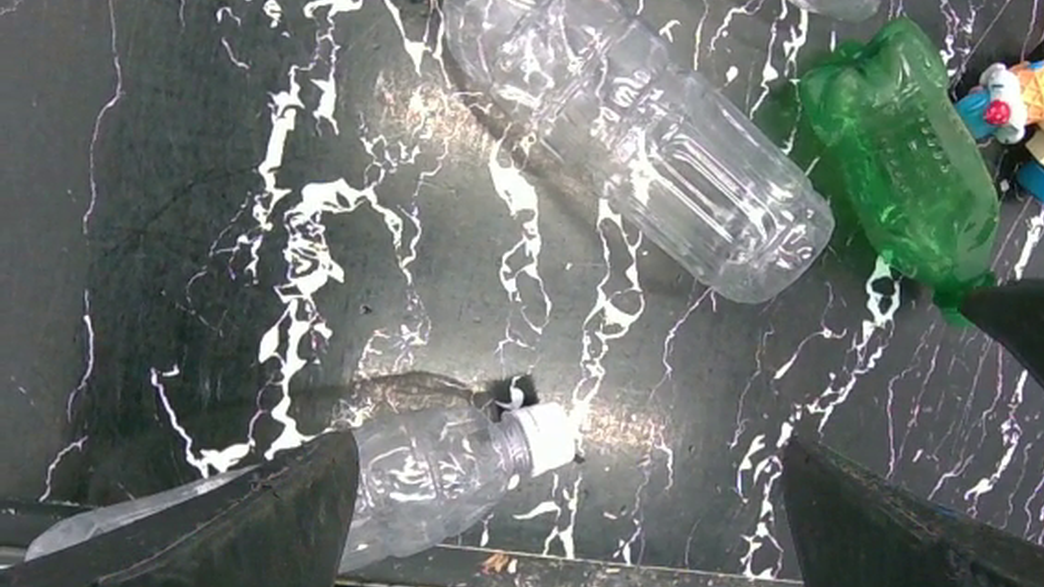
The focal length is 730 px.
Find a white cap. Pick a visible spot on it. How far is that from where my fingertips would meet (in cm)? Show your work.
Where the fingertips would meet: pixel (568, 454), depth ~ 14.9 cm
White cap: pixel (547, 429), depth ~ 32.0 cm
Forward = object depth - fingertip depth = 32.0 - 14.9 = 17.1 cm
Right of the fingertips ~ -1.1 cm
Down from the fingertips ~ 1.0 cm
Total distance = sqrt(forward**2 + right**2 + down**2) = sqrt(17.1**2 + (-1.1)**2 + 1.0**2) = 17.2 cm
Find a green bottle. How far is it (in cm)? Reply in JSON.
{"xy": [900, 152], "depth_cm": 32.8}
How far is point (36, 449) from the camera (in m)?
0.291
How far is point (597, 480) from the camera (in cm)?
37.5
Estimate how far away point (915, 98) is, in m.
0.313
